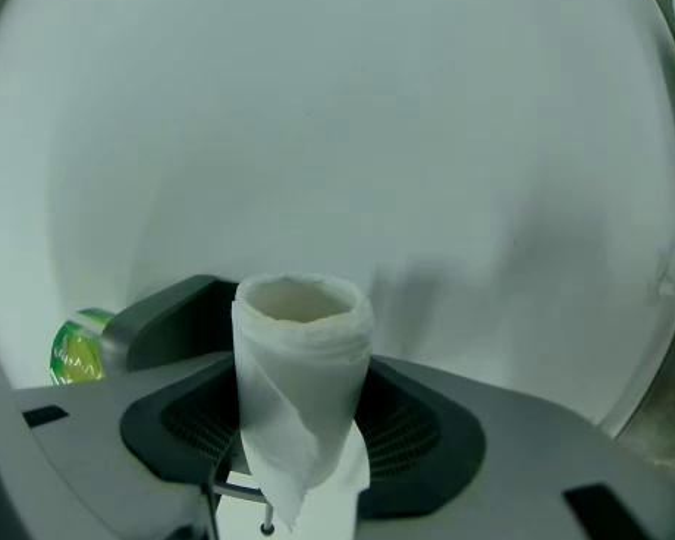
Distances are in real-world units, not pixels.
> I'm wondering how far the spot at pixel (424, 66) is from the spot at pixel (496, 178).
0.096 m
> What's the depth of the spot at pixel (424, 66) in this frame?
0.116 m
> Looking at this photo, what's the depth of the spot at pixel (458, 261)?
0.160 m
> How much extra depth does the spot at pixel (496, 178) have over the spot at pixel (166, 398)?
0.096 m
